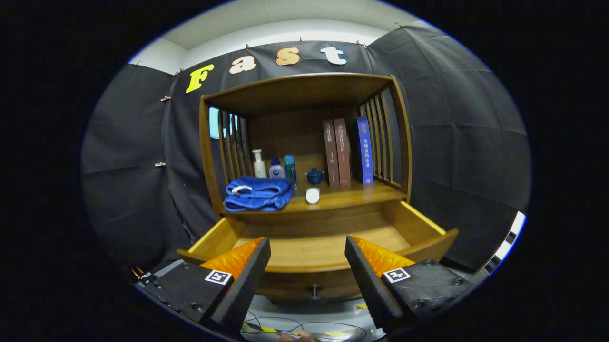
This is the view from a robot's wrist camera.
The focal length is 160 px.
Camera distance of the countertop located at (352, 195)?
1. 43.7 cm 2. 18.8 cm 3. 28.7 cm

1.

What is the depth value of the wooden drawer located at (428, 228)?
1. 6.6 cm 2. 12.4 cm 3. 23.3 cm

3.

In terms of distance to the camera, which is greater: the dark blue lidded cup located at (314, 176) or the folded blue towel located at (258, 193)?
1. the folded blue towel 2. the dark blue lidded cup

2.

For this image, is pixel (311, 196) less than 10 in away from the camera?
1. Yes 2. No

2.

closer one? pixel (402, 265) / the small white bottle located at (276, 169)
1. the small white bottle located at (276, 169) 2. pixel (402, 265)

2.

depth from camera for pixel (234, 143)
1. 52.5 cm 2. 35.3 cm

1.

